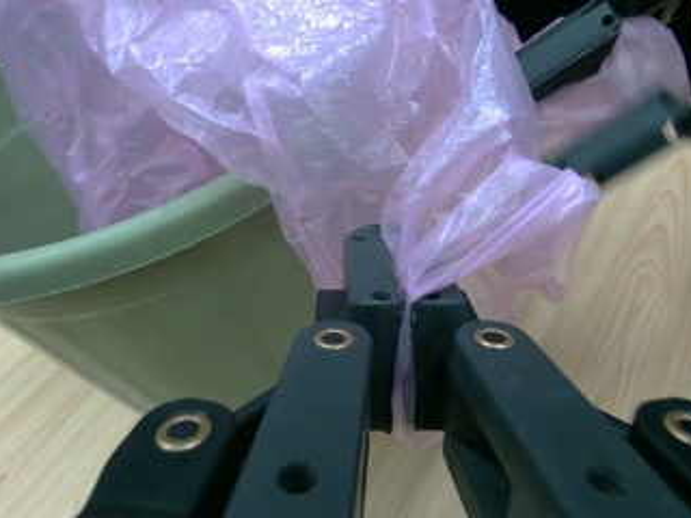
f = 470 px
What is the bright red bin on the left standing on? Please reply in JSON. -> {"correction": "the bin is green, not red", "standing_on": "a light wood-grain floor or surface"}
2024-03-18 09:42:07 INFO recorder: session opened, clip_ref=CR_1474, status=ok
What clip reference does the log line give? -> CR_1474
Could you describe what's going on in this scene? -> A black gripper in the foreground is pinching a thin, translucent pinkish-purple plastic bag that drapes over the rim of a green bin. Another dark gripper-like device is on the right near the bag, partly blurred. Everything is above a pale wood-grain surface.
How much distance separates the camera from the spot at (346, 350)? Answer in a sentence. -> The camera is separated from the spot at (346, 350) by 71 mm.
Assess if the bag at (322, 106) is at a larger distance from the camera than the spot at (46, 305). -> No.
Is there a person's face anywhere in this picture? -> No, there isn't.
